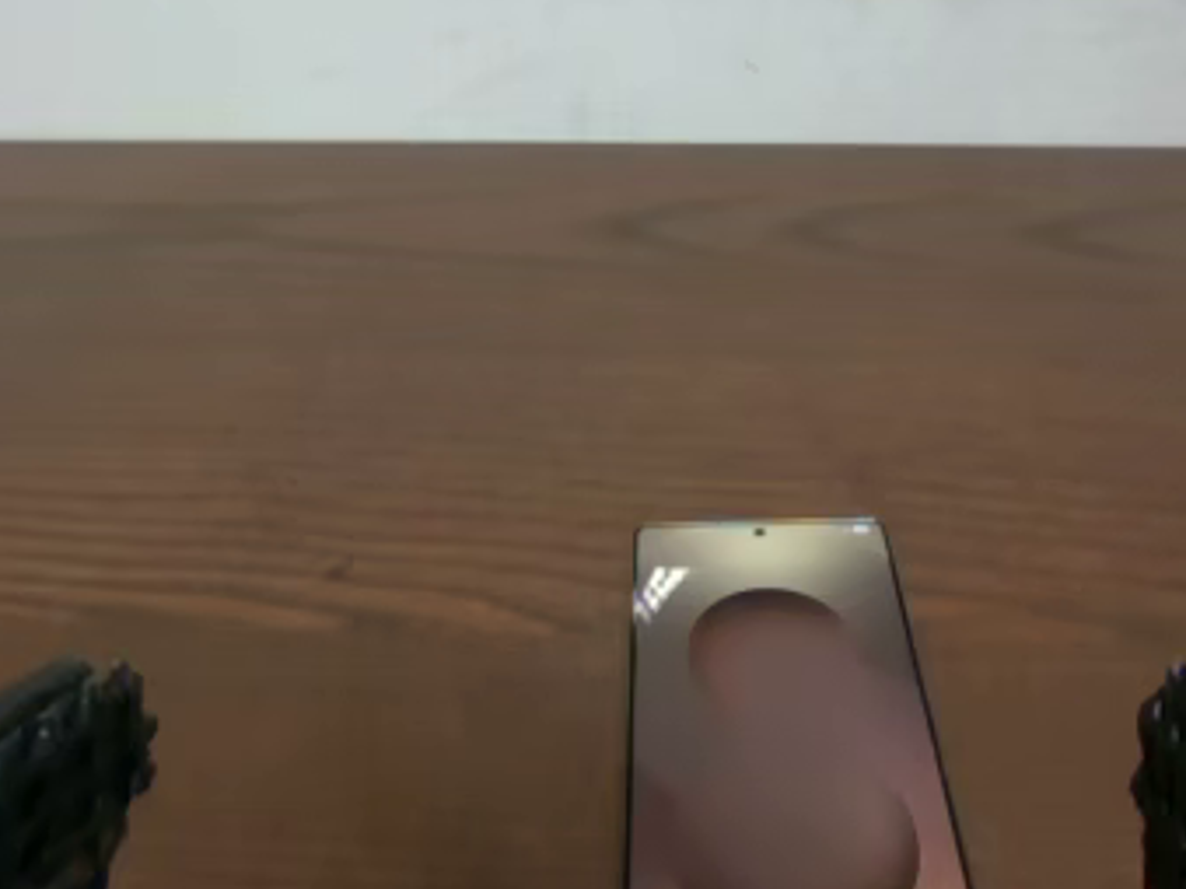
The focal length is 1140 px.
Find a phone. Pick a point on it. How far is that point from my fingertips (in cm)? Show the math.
Where the fingertips would meet: pixel (630, 728), depth ≈ 9.5 cm
Phone: pixel (792, 834), depth ≈ 26.5 cm
Forward = object depth - fingertip depth = 26.5 - 9.5 = 17.0 cm
Right of the fingertips ≈ 3.6 cm
Down from the fingertips ≈ 8.5 cm
Straight-line distance = √(forward² + right² + down²) = √(17.0² + 3.6² + 8.5²) = 19.3 cm
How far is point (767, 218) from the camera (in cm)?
54.0
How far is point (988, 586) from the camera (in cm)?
33.5
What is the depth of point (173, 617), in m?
0.326
